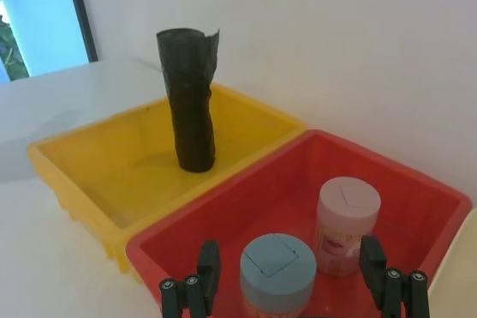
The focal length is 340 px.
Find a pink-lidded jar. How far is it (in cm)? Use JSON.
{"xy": [348, 202], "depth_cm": 26.4}
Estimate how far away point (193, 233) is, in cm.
28.2
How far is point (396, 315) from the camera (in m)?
0.129
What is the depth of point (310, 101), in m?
0.424
